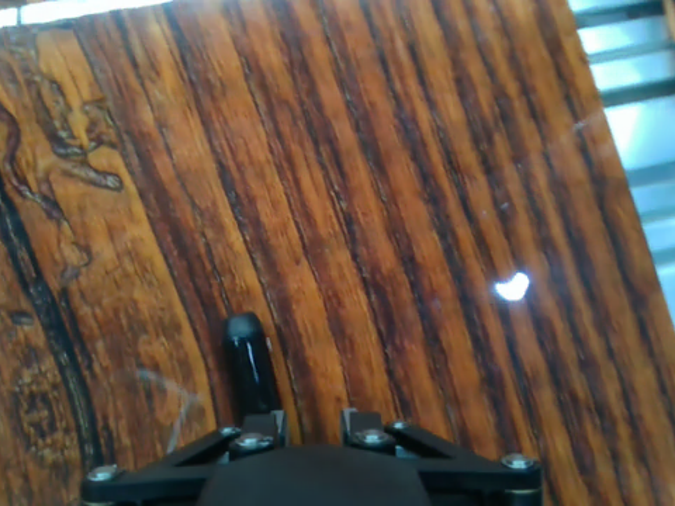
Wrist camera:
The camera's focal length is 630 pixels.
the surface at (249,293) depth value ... 28.8 cm
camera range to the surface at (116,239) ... 28.4 cm
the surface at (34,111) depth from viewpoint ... 28.4 cm
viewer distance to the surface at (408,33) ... 30.1 cm
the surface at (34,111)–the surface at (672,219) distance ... 30.1 cm
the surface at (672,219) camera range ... 30.7 cm
